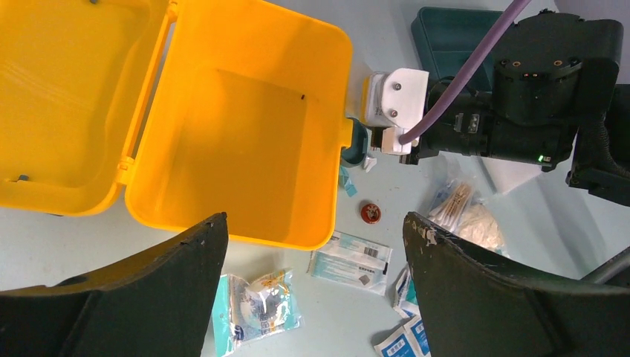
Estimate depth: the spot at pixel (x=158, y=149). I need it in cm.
28.2 cm

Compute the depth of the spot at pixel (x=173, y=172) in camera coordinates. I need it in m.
0.347 m

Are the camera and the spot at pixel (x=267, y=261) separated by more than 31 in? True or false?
False

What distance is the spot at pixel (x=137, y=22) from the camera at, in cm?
28.9 cm

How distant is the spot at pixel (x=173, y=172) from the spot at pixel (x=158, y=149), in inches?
2.8 in

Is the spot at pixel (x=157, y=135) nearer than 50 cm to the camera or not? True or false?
True

